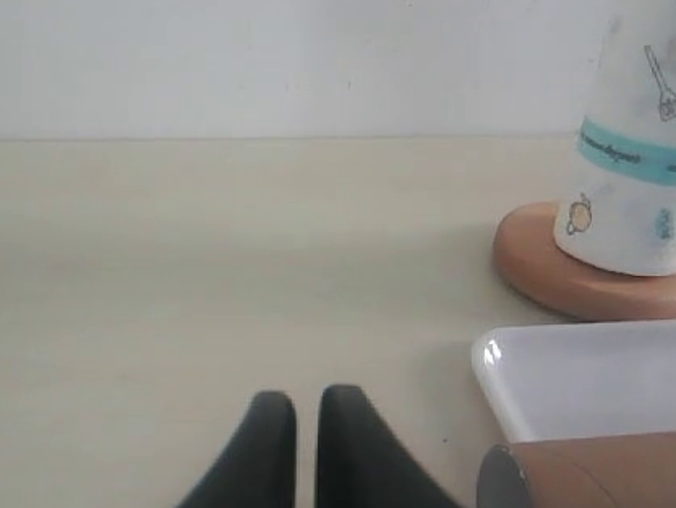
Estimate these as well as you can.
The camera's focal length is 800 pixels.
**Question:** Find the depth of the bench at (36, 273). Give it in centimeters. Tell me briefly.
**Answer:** 48.4 centimetres, roughly.

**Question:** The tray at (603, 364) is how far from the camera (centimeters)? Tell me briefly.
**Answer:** Approximately 44.2 centimetres.

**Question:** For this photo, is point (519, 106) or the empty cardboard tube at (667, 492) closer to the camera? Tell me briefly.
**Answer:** Should be the empty cardboard tube at (667, 492).

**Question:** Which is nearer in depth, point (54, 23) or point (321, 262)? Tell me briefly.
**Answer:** The nearer one is point (321, 262).

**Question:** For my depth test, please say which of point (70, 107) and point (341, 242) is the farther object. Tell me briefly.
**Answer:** Point (70, 107) is the farther one.

